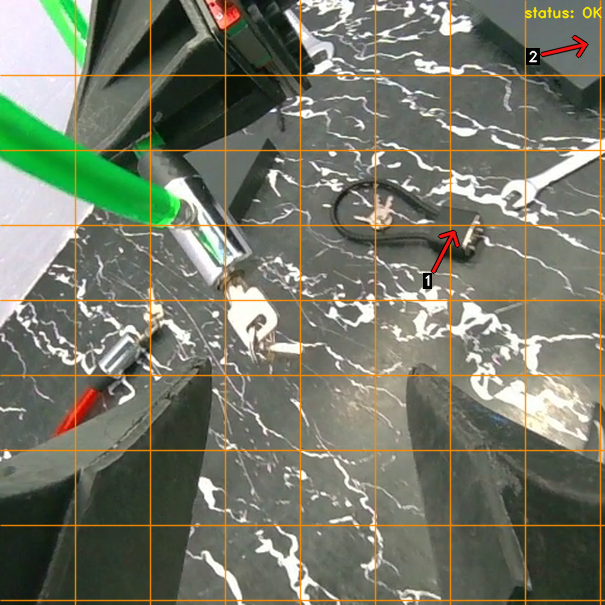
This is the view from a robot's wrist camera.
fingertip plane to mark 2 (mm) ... 353
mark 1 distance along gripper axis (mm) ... 229
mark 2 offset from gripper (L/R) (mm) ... 217 right
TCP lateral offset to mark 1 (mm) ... 108 right
